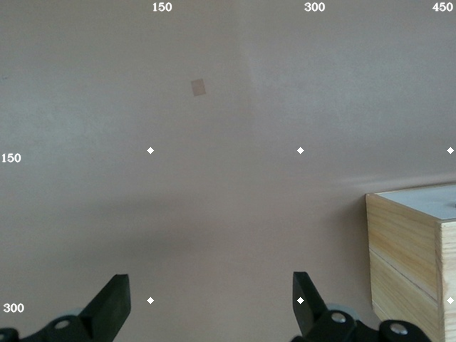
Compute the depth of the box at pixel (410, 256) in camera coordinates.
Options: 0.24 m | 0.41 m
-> 0.41 m
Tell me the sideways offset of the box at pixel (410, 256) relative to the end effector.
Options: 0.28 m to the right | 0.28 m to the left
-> 0.28 m to the right
